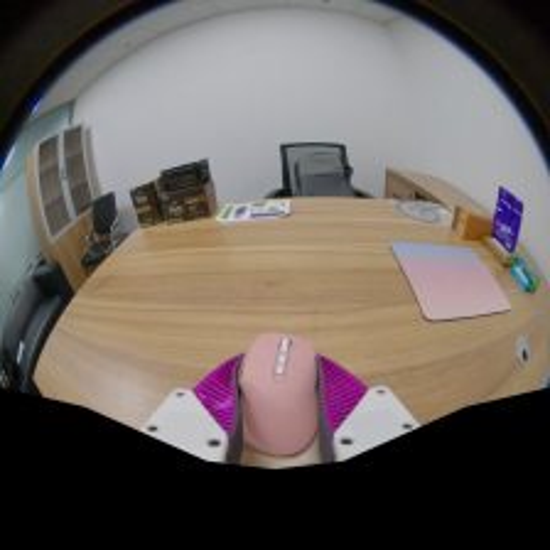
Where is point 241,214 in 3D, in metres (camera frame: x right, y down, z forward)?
(-0.094, -0.166, 0.579)

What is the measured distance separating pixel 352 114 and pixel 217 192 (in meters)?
1.377

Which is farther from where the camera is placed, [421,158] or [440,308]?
[421,158]

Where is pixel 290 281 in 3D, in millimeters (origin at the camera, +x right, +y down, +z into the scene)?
(24, 10, 331)

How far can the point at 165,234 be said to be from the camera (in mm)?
544

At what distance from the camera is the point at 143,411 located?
0.167 meters

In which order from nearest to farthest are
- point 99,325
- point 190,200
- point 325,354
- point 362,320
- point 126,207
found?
point 325,354, point 362,320, point 99,325, point 190,200, point 126,207

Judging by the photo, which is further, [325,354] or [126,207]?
[126,207]

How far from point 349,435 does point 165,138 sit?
7.292 ft

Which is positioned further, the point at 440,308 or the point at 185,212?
the point at 185,212

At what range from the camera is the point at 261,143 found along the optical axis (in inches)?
60.27

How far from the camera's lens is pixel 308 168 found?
113.6 centimetres

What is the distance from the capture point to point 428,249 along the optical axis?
1.210 ft

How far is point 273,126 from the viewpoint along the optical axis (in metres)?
1.433

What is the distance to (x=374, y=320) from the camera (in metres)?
0.251

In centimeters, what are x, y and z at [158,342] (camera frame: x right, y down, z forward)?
(-15.9, 9.3, 25.1)

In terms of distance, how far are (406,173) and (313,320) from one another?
54.74 inches

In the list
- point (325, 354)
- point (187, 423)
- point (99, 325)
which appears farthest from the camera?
point (99, 325)

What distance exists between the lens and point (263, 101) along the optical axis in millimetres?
1304

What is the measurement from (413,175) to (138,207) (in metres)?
1.492

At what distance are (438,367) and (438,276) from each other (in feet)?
0.615

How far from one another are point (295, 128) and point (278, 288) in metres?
1.632

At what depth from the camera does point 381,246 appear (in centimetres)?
39.0
